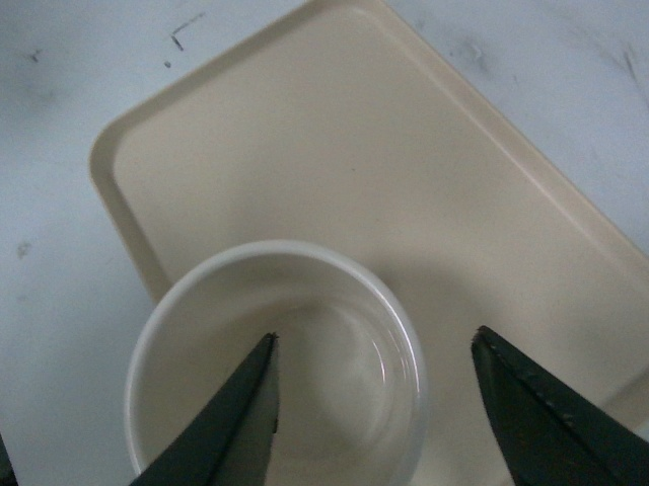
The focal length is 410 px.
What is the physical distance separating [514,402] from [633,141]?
22.3 centimetres

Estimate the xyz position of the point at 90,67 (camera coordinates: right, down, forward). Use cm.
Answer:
(-16.9, -13.0, 28.8)

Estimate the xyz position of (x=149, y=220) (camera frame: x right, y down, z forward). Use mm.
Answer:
(-106, -17, 242)

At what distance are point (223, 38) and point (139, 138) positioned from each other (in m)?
0.094

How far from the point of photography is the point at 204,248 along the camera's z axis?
233 millimetres

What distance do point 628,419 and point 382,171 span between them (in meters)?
0.171

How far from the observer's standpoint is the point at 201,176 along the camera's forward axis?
24.8cm

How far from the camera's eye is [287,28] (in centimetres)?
27.2

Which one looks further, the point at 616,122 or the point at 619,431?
the point at 616,122

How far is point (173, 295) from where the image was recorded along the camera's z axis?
134 mm

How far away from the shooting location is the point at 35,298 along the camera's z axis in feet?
0.778

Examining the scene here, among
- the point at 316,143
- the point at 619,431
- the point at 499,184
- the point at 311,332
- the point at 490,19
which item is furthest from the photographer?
the point at 490,19

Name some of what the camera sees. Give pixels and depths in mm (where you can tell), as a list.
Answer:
- plate (335, 152): 244 mm
- mug (305, 396)

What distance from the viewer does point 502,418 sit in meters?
0.090

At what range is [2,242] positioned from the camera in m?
0.251

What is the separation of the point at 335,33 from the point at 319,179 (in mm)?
109

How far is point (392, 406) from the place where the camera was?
0.641 feet

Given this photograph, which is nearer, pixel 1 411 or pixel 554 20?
pixel 1 411
